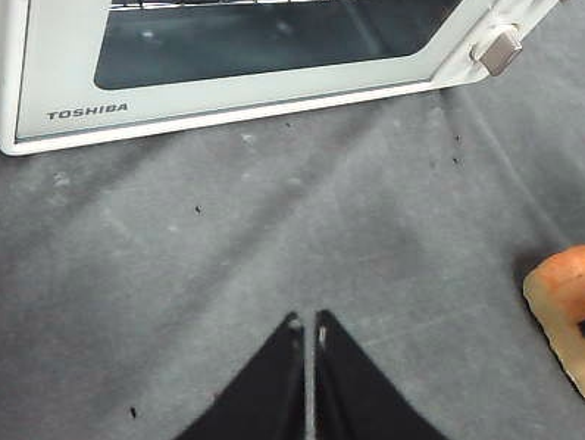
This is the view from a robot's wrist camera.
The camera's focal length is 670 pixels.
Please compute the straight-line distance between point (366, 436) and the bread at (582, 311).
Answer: 38.8 centimetres
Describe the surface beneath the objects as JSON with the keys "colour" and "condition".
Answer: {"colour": "grey", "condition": "creased, with a few small dark specks"}
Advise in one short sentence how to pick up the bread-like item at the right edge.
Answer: Grip it gently by its sides so it doesn't get squashed.
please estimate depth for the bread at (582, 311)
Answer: 42.4 centimetres
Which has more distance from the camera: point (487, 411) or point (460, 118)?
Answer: point (460, 118)
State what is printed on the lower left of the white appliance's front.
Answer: The word TOSHIBA
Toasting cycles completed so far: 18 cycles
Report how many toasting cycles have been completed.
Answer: 18 cycles
